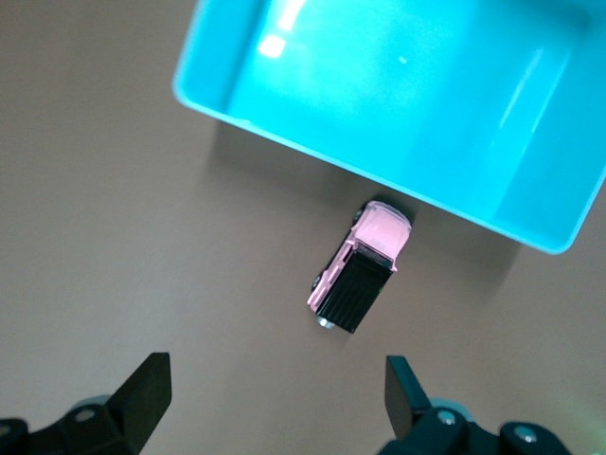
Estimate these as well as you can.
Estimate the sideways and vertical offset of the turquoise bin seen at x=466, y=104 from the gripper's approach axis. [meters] Go 0.177 meters to the right and 0.161 meters up.
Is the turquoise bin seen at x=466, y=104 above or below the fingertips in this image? The turquoise bin seen at x=466, y=104 appears above the fingertips in the image.
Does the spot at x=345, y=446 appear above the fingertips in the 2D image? No.
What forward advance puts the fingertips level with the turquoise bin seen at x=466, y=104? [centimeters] 22.6 centimeters in the pointing direction.
